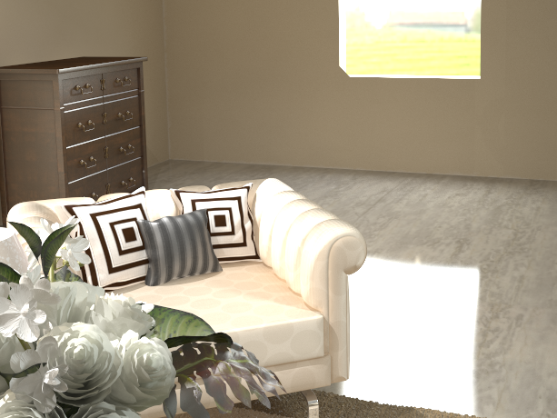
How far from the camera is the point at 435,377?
95.6 inches

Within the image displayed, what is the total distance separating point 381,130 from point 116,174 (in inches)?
69.7

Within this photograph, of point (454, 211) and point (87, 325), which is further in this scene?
point (454, 211)

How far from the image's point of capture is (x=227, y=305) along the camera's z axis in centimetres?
204

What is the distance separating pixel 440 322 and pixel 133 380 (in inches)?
76.2

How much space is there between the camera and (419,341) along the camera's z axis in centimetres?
267

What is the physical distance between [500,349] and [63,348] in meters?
1.87

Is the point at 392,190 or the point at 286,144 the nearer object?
the point at 392,190

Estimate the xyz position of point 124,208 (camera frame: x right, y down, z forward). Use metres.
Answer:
(-0.42, 0.00, 2.19)

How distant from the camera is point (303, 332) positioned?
78.1 inches

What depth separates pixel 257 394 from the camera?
1.15 metres

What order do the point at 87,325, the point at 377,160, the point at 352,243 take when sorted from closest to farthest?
the point at 87,325 < the point at 352,243 < the point at 377,160

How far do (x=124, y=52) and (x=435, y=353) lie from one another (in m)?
3.23

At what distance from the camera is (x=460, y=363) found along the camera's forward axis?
251cm

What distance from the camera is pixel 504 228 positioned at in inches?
153

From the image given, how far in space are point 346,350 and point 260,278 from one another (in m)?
0.32

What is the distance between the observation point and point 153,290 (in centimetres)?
215

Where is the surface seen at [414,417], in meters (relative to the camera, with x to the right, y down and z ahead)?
(0.36, 0.54, 2.18)

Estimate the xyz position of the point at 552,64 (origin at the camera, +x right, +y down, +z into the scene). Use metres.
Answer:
(1.61, -0.85, 4.68)

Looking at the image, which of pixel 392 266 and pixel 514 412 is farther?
pixel 392 266

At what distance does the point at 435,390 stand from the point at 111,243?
100cm

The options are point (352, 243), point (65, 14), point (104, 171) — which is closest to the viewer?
point (352, 243)

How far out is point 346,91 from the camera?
5.16 meters
